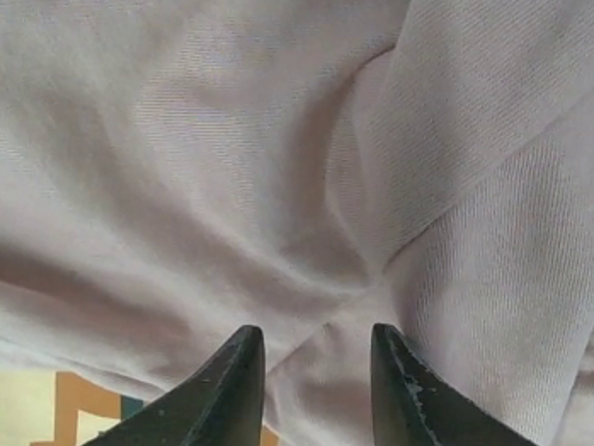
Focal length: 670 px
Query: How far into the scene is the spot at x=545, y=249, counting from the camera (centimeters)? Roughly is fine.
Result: Looks like 13 centimeters.
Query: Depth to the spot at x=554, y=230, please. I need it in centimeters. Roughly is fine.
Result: 13 centimeters or so.
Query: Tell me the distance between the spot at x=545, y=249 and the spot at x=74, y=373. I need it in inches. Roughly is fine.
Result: Just about 6 inches.
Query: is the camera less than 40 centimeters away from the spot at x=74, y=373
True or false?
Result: true
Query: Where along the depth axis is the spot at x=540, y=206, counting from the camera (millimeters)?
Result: 125 millimeters from the camera.
